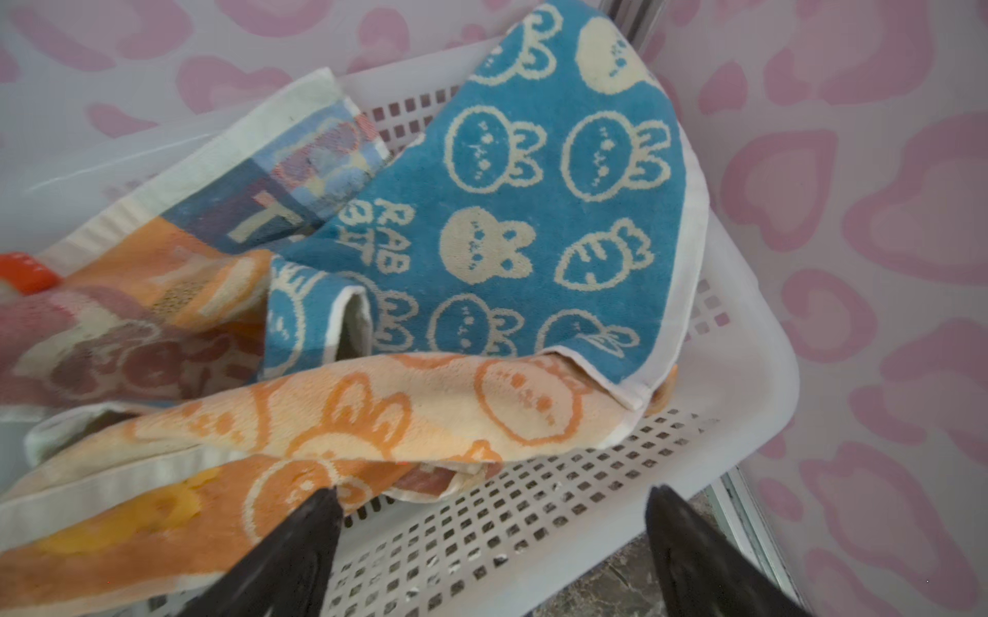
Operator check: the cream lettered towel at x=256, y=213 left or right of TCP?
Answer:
Should be left.
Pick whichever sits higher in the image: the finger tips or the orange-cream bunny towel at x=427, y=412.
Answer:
In the image, the orange-cream bunny towel at x=427, y=412 appears higher than the finger tips.
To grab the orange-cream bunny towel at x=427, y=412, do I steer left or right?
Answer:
My answer: left.
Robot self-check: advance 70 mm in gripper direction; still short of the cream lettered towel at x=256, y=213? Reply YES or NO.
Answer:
YES
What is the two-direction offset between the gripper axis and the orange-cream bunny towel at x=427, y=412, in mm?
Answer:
You'd move 28 mm left and 26 mm down.
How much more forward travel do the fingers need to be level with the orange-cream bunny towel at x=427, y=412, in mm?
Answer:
Roughly 64 mm ahead of the tips.
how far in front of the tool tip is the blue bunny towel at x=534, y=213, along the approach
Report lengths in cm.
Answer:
About 17.6 cm, forward only.
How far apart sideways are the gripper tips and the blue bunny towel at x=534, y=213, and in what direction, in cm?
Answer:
Looks like 3.2 cm right.
